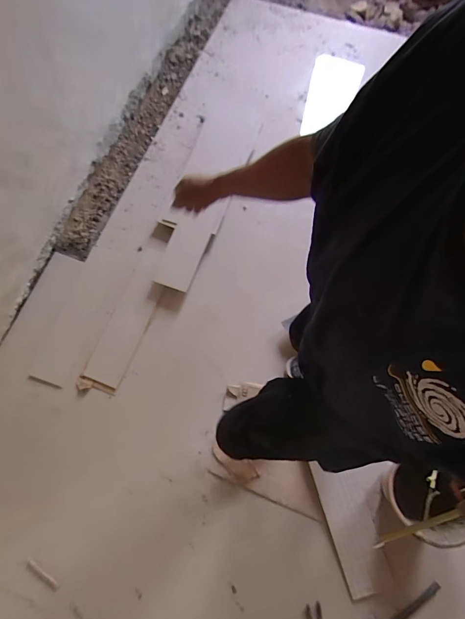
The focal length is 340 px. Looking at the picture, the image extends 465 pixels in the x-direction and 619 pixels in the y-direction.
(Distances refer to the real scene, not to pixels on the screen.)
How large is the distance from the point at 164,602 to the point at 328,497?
668 mm

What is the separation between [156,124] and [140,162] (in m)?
0.267

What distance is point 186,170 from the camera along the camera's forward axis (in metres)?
1.635

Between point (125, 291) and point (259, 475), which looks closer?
point (259, 475)

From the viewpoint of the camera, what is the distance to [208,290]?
4.690ft

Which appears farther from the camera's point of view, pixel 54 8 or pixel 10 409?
pixel 10 409

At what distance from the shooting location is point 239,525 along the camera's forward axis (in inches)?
48.39

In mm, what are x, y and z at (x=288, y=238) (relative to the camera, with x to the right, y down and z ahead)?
(231, -296, 1426)

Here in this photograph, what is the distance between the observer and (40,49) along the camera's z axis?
111.3 cm

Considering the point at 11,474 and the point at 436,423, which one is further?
the point at 11,474

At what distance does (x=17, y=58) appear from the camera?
1098 millimetres

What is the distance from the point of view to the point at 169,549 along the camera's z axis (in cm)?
121.1

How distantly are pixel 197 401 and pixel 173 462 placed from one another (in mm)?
230

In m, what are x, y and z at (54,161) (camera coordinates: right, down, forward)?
(-0.716, -0.596, 1.378)

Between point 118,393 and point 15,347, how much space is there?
1.524 feet

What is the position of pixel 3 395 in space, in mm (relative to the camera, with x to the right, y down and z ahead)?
(-897, 336, 1340)

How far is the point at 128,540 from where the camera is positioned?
48.31 inches

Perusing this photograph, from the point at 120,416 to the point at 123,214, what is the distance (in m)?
0.864

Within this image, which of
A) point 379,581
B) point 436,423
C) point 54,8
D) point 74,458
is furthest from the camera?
point 74,458

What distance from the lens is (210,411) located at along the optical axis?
4.336ft

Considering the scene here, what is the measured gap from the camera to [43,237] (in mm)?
1439

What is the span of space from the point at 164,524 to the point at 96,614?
34.6 cm

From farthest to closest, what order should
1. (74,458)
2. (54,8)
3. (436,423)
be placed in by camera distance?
1. (74,458)
2. (54,8)
3. (436,423)
